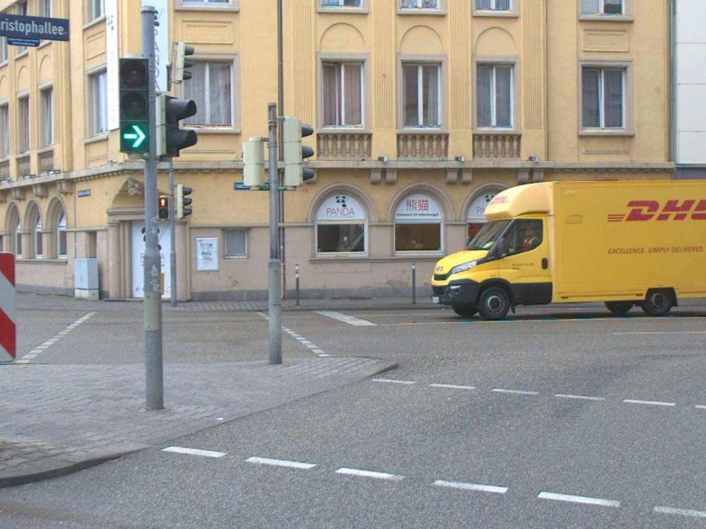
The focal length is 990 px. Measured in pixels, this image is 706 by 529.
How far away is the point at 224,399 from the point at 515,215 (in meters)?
12.7

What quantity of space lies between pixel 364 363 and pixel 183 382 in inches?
106

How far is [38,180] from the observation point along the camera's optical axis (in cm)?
3271

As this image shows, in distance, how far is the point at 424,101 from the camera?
32733 mm

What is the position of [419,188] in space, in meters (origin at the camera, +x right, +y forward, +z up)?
(1.94, 29.31, 2.12)

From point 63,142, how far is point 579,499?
1073 inches

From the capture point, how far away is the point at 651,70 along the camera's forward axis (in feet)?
99.8

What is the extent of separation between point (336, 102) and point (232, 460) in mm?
22520

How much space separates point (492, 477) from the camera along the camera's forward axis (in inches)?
272

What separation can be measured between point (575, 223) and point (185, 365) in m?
11.3

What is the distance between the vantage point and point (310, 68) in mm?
28175

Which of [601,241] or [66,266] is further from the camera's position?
[66,266]

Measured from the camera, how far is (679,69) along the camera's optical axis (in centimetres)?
3065

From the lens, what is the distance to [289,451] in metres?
7.46

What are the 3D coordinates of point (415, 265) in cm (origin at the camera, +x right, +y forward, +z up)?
(169, 2707, -4)

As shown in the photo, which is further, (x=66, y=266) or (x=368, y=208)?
(x=66, y=266)

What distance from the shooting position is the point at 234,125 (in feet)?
92.4

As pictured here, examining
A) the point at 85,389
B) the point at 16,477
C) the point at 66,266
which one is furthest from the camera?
the point at 66,266

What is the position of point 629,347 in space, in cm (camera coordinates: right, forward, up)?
(416, 1514, -119)

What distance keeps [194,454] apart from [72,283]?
25238 mm

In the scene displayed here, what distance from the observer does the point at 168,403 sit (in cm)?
922

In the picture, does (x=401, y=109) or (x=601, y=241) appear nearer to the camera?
(x=601, y=241)

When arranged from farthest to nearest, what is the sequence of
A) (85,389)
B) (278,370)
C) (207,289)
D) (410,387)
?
(207,289) > (278,370) > (410,387) > (85,389)
